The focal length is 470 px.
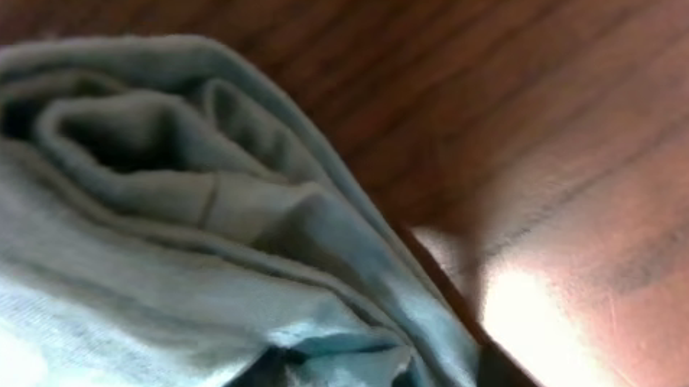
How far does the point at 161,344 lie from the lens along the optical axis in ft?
0.277

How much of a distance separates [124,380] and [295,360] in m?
0.032

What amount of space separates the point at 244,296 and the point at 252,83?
35mm

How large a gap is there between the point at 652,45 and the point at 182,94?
7.4 cm

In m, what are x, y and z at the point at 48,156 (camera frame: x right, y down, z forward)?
(-0.043, -0.005, 0.071)

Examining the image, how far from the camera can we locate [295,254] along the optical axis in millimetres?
84

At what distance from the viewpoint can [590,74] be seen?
0.243 ft

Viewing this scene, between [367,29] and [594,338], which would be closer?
[367,29]

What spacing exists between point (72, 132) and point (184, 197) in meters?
0.018

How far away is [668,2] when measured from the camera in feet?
0.225

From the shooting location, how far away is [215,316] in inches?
3.24

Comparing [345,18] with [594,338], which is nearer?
[345,18]

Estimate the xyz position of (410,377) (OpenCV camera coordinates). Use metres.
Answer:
(0.013, 0.037, 0.091)

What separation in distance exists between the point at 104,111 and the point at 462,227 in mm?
63

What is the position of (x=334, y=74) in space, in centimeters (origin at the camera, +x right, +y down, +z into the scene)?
(-0.1, -1.9, 7.8)

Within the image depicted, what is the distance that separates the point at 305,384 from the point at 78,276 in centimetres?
4.4

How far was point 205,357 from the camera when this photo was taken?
0.086 metres

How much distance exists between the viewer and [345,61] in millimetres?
77

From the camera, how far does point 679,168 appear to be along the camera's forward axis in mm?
79

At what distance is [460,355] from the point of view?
93 millimetres
